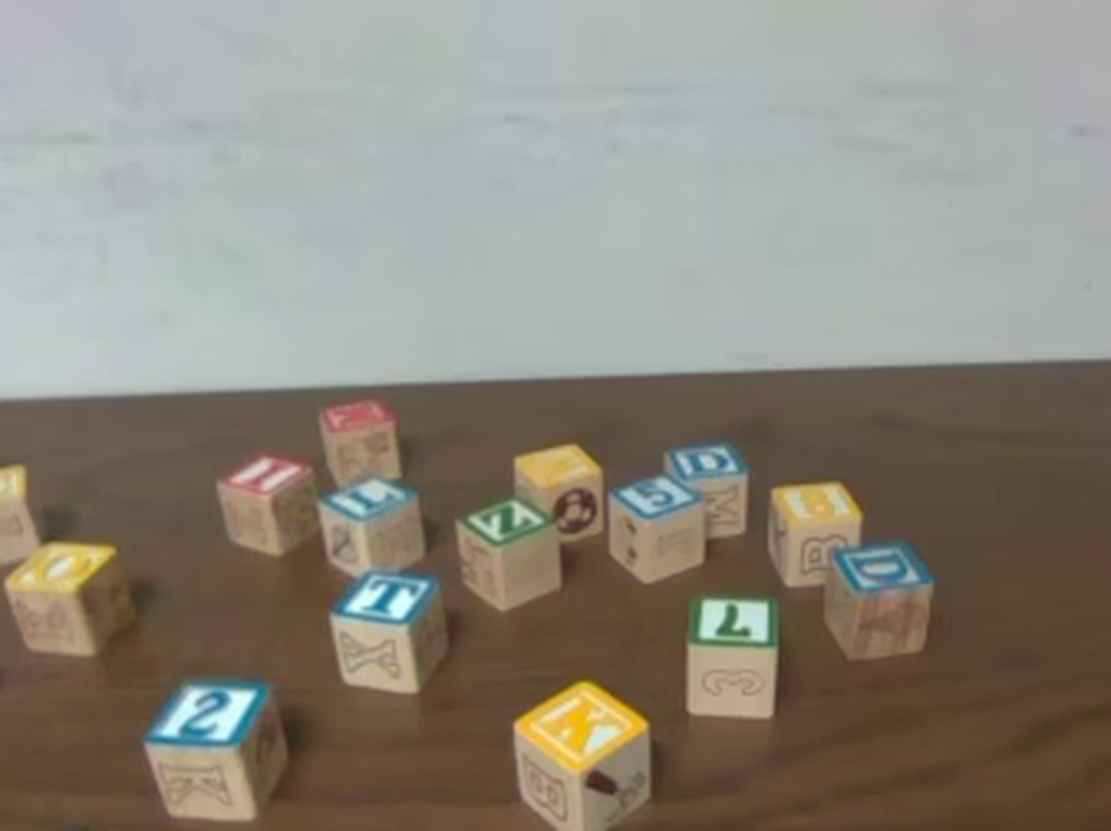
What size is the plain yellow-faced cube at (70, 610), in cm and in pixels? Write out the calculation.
True size ≈ 4.0 cm
Opposite edges: (70, 545), (70, 654)
Apparent size = 654 − 545 = 109 px
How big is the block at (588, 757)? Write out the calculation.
True size ≈ 4.6 cm
Opposite edges: (524, 801), (645, 720)
Apparent size = √((645 − 524)² + (801 − 720)²) = 146 px
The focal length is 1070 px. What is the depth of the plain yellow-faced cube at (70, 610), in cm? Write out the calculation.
Distance = focal length × true size ÷ apparent size = 1070 × 4.0 ÷ 109 = 39.3 cm
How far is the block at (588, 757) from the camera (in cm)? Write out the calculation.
Distance = focal length × true size ÷ apparent size = 1070 × 4.6 ÷ 146 = 33.7 cm
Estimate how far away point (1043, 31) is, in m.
0.545
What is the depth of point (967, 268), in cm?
60.7
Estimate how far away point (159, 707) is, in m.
0.374
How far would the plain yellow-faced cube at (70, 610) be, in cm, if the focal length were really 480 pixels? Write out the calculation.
Distance = focal length × true size ÷ apparent size = 480 × 4.0 ÷ 109 = 17.6 cm
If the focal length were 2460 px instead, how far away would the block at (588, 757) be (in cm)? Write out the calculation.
Distance = focal length × true size ÷ apparent size = 2460 × 4.6 ÷ 146 = 77.5 cm
